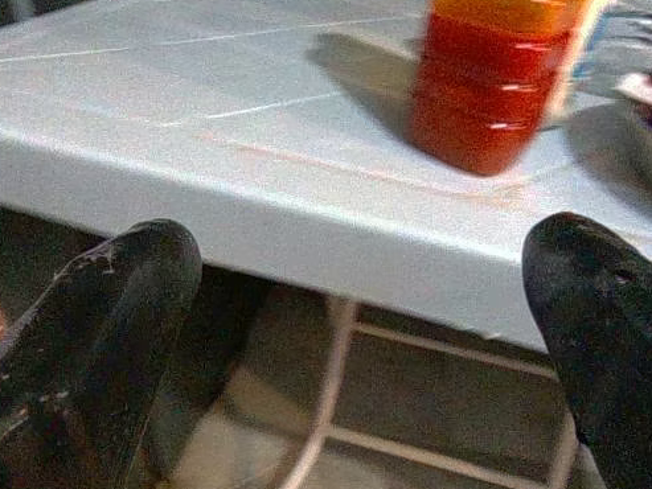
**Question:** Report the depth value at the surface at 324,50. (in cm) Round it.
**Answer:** Roughly 35 centimetres.

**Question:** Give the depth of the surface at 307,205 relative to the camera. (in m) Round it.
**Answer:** Close to 0.21 metres.

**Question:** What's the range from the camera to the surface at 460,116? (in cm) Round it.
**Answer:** Maybe 23 centimetres.

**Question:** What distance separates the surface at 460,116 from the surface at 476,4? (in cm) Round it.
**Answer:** Close to 4 centimetres.

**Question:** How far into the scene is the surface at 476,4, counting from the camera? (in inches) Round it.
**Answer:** The surface at 476,4 sits about 8 inches away.

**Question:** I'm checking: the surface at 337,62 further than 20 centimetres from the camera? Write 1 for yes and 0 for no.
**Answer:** 1

